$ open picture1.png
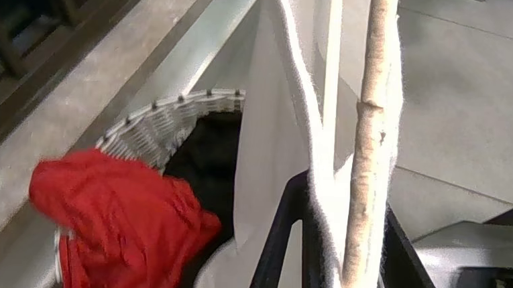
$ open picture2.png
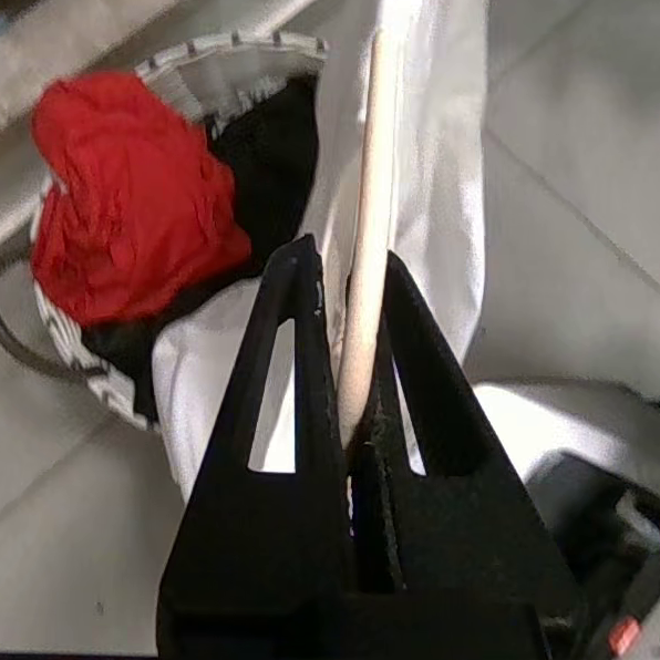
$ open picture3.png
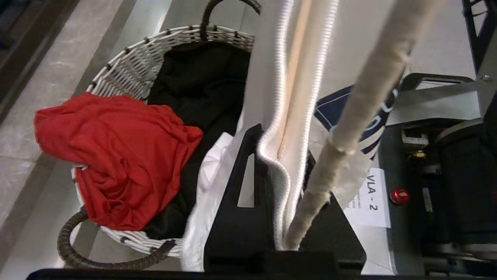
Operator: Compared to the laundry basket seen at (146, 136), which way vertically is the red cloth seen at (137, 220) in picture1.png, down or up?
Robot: Down.
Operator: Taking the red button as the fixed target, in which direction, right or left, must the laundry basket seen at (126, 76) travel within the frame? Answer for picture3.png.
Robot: Right.
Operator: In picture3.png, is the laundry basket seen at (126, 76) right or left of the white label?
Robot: Left.
